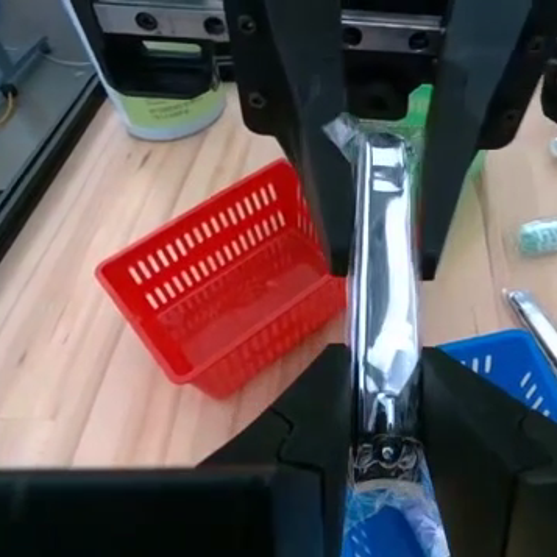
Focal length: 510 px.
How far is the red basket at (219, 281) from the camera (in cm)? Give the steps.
Real size ≈ 11.5 cm
Opposite edges: (187, 210), (276, 359)
Size in pixels = √((276 − 187)² + (359 − 210)²) = 174 px
Distance from the camera = focal length × real size ÷ size in pixels = 510 × 11.5 ÷ 174 = 33.7 cm
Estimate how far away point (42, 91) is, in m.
2.374
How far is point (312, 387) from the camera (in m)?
0.084
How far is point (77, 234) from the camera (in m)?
0.419
